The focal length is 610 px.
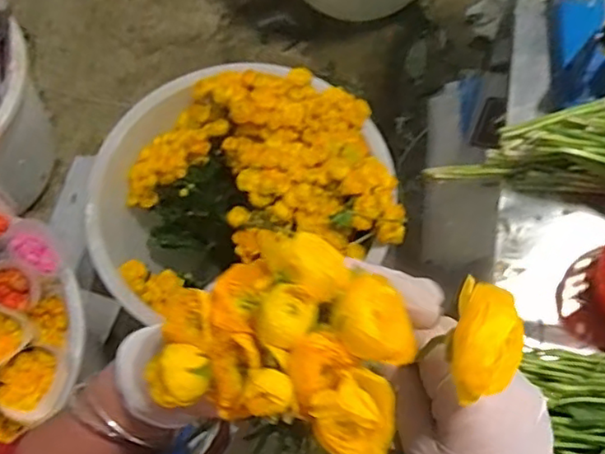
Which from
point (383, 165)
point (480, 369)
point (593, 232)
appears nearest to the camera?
point (480, 369)

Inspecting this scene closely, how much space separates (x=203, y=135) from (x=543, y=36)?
667 mm

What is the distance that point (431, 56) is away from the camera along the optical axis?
1.852 meters

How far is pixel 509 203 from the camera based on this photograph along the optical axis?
780mm

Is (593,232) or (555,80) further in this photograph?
(555,80)

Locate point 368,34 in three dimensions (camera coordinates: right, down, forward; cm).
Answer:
(19.4, -55.1, 185.8)

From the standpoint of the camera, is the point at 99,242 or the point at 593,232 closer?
the point at 593,232

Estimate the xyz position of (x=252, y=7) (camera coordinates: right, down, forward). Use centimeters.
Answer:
(-14.8, -64.4, 192.4)

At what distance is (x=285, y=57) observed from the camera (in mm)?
1871

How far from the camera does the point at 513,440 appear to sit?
283 millimetres

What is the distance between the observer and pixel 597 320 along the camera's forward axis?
72.2 centimetres

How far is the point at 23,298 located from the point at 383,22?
1.270m

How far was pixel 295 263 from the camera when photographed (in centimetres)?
24.2

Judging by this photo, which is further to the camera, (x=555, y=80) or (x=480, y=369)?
(x=555, y=80)

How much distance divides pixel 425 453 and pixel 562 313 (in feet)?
1.630

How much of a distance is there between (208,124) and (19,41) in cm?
46.8

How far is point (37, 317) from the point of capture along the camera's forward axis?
44.54 inches

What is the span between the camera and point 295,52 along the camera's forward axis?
6.148ft

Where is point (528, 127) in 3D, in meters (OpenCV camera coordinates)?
(0.277, -0.118, 0.764)

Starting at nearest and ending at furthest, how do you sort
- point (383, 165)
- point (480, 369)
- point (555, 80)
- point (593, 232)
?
point (480, 369), point (593, 232), point (555, 80), point (383, 165)

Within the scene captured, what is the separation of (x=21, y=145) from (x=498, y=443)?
1480 millimetres

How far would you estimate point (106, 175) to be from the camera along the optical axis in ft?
3.976

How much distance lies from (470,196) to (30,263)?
2.803 ft
